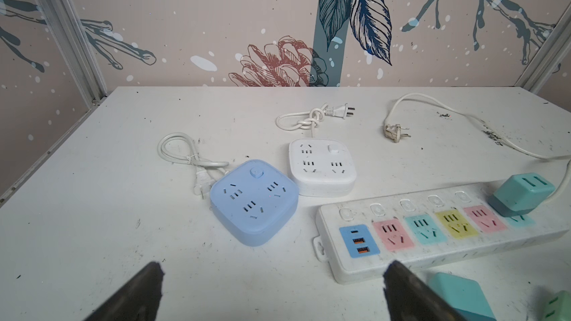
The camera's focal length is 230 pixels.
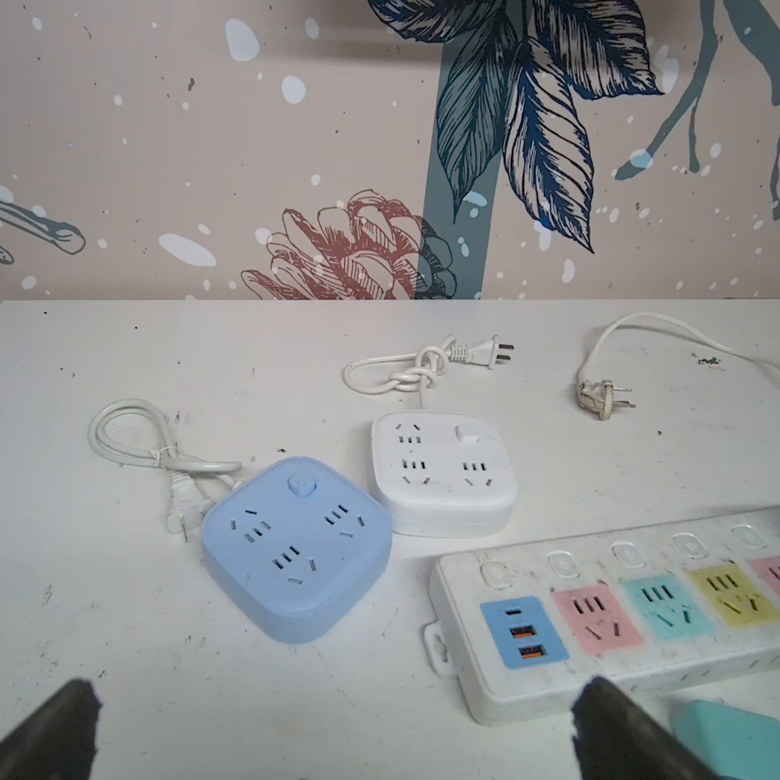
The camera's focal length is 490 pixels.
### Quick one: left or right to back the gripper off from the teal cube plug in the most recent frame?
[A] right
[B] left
B

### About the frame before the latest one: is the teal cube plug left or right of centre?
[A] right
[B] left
A

